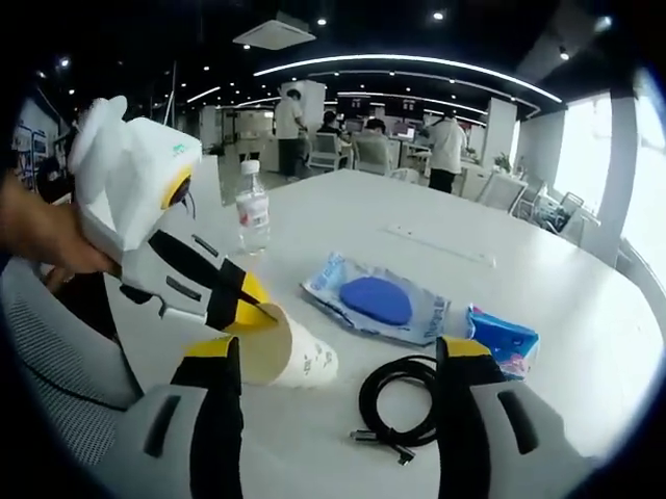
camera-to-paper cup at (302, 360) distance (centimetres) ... 13.1
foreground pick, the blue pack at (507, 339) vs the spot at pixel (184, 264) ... spot at pixel (184, 264)
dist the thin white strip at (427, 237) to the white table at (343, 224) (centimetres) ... 21.2
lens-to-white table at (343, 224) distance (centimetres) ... 54.8
